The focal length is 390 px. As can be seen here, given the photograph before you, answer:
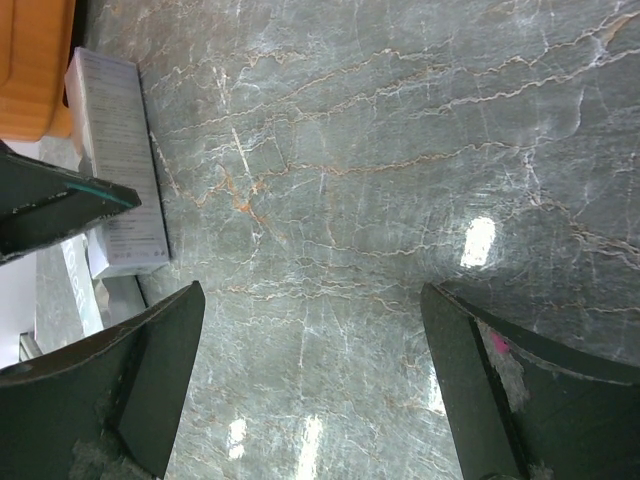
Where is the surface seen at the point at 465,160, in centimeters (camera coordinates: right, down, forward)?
(5.4, -2.9, 14.2)

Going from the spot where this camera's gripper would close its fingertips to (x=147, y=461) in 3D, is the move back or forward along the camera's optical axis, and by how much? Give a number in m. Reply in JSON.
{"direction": "back", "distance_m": 0.049}

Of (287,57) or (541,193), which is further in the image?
(287,57)

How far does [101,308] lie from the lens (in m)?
0.29

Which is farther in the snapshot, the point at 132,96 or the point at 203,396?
the point at 132,96

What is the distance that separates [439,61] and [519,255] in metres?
0.08

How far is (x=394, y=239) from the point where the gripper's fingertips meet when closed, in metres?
0.04

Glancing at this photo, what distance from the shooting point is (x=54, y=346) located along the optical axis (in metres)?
0.52

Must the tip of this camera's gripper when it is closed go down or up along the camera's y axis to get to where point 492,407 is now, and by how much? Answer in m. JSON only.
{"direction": "down", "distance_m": 0.019}

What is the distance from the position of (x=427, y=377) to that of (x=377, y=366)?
23mm

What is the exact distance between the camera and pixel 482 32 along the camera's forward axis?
0.14 m

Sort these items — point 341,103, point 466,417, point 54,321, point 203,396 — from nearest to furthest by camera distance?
point 466,417 < point 341,103 < point 203,396 < point 54,321

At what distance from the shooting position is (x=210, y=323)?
0.844ft

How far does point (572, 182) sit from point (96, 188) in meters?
0.25

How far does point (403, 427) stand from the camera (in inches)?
6.39

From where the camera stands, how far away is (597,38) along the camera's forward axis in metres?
0.11

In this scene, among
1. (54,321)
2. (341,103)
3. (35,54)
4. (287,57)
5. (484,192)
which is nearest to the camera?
(484,192)

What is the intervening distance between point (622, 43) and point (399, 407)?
0.15 m

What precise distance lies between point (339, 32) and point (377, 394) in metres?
0.16

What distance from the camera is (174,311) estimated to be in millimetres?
120

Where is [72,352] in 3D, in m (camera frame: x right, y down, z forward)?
(-0.054, 0.025, 0.085)

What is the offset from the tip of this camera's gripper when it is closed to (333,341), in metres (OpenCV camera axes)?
(0.009, 0.027, 0.037)

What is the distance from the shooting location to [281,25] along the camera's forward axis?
0.669 ft

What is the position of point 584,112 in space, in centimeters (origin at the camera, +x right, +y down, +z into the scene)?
(8.1, -3.9, 11.7)

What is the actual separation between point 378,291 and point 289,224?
6.2 centimetres

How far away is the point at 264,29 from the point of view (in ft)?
0.70

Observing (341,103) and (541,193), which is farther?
(341,103)
